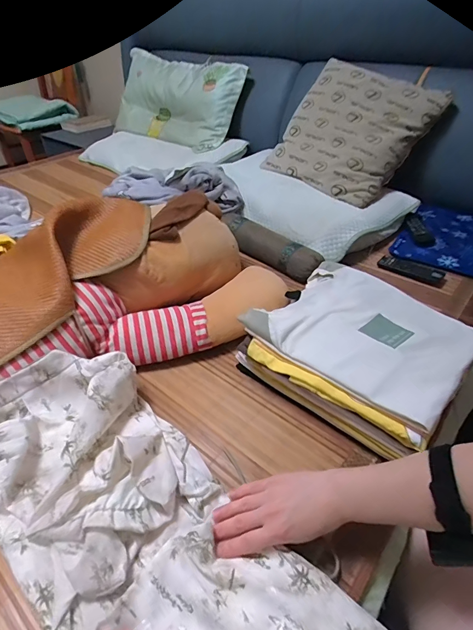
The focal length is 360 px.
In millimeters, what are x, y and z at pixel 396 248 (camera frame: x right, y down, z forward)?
(455, -189, 1034)

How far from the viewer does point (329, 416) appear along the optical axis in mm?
568

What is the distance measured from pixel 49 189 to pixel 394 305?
142.1 centimetres

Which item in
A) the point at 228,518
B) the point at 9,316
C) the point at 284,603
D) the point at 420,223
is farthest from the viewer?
the point at 420,223

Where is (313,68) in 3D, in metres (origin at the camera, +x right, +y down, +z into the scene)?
(0.301, -0.966, 1.423)

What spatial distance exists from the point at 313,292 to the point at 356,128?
0.750 metres

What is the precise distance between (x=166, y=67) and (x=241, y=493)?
188.6 centimetres

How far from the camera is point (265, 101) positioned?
60.46 inches

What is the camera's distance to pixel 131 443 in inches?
18.49

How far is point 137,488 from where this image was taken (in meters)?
0.455

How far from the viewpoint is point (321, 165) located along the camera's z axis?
45.02 inches

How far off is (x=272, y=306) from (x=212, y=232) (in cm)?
22.4

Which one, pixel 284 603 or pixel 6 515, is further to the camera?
pixel 6 515

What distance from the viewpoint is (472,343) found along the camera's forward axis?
1.874 feet

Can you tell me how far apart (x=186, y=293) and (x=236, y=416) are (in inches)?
11.17

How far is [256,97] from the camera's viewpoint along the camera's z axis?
1.568 meters

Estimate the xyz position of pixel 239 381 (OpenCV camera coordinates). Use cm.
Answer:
(0.5, 11.9, 65.4)

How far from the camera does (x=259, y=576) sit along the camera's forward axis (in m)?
0.393

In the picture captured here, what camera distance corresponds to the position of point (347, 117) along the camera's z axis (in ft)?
3.803

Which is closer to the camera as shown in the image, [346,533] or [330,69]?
[346,533]

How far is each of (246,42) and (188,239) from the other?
4.370ft

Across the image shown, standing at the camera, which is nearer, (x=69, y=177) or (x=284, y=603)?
(x=284, y=603)

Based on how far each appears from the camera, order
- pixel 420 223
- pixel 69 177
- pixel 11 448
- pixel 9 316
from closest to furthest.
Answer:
pixel 11 448, pixel 9 316, pixel 420 223, pixel 69 177
